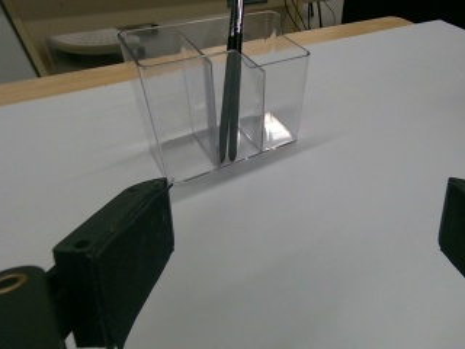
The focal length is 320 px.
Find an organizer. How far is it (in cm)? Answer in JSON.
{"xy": [191, 45], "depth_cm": 23.1}
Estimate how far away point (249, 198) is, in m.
0.247
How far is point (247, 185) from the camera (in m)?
0.257
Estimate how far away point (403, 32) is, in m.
0.541
